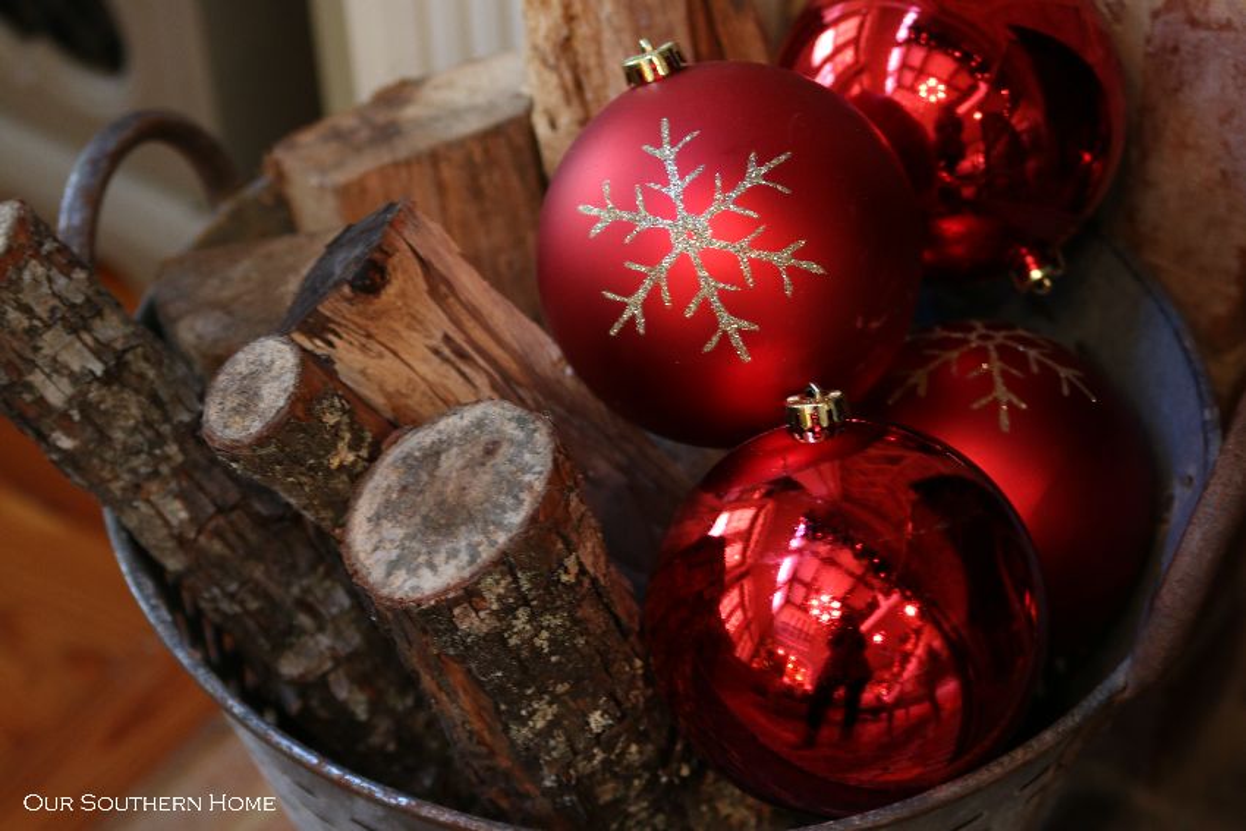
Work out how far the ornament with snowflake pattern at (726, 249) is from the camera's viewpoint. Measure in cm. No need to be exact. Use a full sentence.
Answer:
In this image, the depth of the ornament with snowflake pattern at (726, 249) is roughly 65 centimetres.
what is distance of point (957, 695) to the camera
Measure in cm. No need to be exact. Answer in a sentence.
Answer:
The distance from the camera to point (957, 695) comes out to 62 centimetres.
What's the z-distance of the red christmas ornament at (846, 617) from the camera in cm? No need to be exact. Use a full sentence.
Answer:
The camera is separated from the red christmas ornament at (846, 617) by 61 centimetres.
